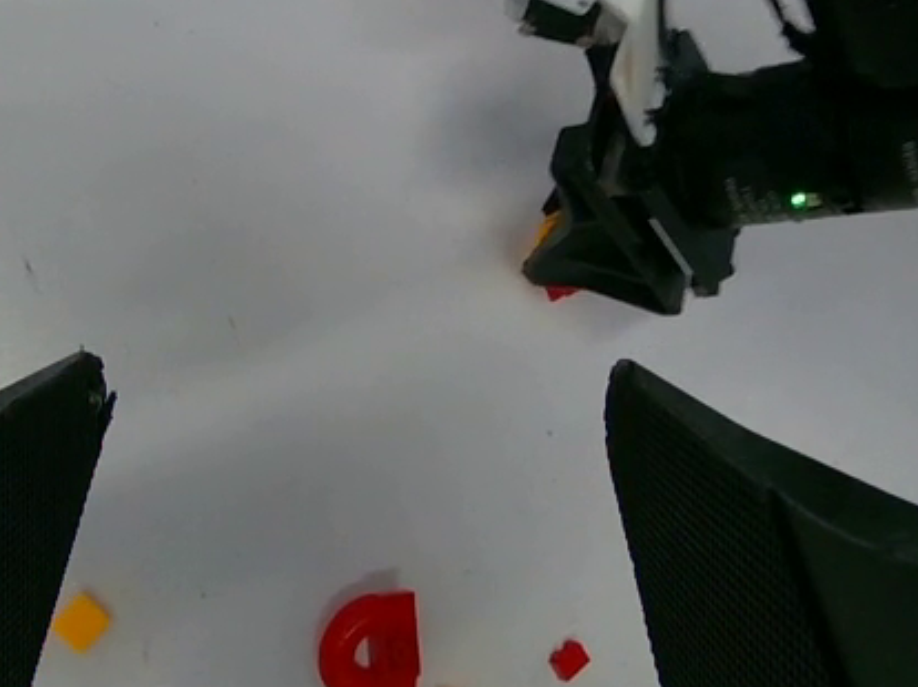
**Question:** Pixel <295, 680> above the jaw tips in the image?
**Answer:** no

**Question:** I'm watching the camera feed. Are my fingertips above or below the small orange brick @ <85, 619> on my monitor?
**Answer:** above

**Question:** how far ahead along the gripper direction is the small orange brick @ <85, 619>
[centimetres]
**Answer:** 2.4

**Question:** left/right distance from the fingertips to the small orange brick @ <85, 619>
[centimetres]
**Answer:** left 10.9

